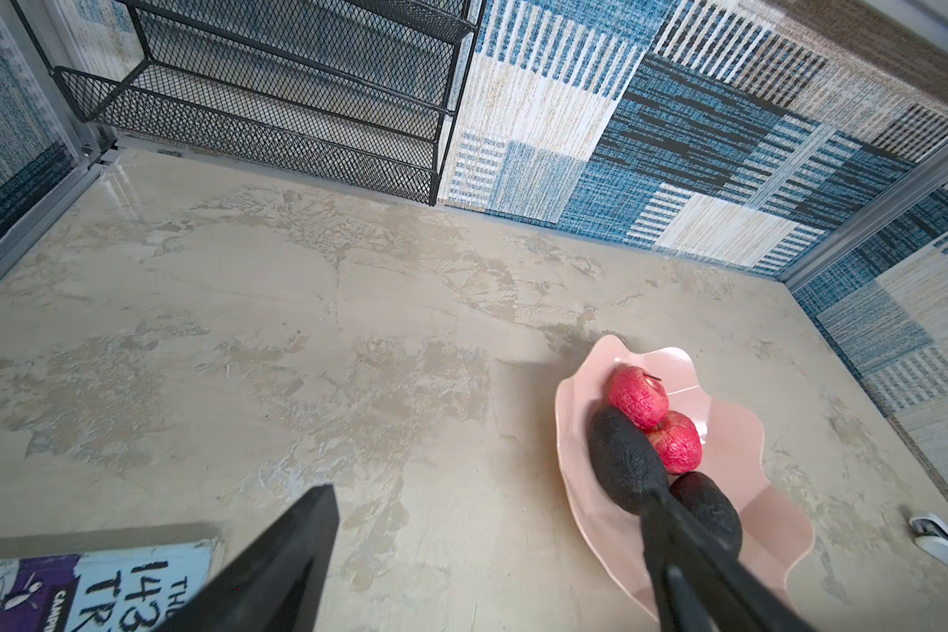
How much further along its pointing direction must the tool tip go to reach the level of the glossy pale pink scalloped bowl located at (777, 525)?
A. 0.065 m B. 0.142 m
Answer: B. 0.142 m
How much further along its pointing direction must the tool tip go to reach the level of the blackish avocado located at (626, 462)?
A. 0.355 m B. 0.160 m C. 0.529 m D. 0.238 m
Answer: B. 0.160 m
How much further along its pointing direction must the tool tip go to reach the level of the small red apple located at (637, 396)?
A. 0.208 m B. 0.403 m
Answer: A. 0.208 m
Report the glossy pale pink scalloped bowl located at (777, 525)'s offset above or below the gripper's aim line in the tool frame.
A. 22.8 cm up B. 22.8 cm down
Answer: B. 22.8 cm down
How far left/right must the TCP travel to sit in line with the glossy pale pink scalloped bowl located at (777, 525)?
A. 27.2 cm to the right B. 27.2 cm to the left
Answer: A. 27.2 cm to the right
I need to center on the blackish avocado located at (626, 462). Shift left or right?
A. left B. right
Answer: B. right
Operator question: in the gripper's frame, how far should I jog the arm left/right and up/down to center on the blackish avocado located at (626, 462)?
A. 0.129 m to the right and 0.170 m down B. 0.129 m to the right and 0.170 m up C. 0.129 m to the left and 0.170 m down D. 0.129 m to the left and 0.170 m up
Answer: A. 0.129 m to the right and 0.170 m down
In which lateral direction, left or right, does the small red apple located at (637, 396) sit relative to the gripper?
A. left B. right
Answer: B. right
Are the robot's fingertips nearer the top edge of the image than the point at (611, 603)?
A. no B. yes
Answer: B. yes
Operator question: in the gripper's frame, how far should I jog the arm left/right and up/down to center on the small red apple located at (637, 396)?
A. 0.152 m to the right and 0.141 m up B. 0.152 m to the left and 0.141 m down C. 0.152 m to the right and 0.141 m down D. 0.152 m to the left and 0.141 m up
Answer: C. 0.152 m to the right and 0.141 m down
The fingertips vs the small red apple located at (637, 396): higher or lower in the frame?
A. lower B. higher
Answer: A. lower
